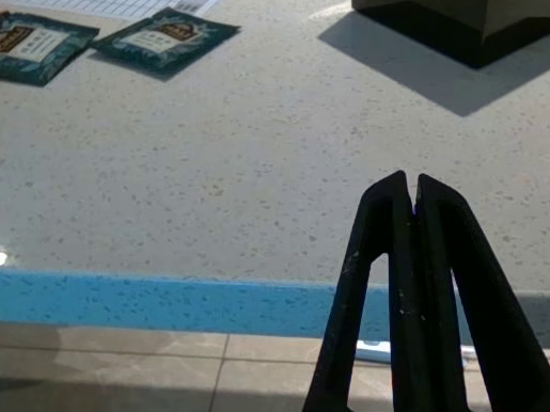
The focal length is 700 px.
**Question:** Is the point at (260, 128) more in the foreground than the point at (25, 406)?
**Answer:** yes

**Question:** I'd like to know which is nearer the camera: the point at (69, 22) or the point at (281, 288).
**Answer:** the point at (281, 288)

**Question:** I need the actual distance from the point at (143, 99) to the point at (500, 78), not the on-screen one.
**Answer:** 9.2 inches

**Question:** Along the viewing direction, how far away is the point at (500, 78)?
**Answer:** 18.0 inches

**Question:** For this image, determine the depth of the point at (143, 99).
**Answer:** 17.9 inches

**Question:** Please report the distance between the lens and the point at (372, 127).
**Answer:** 16.5 inches

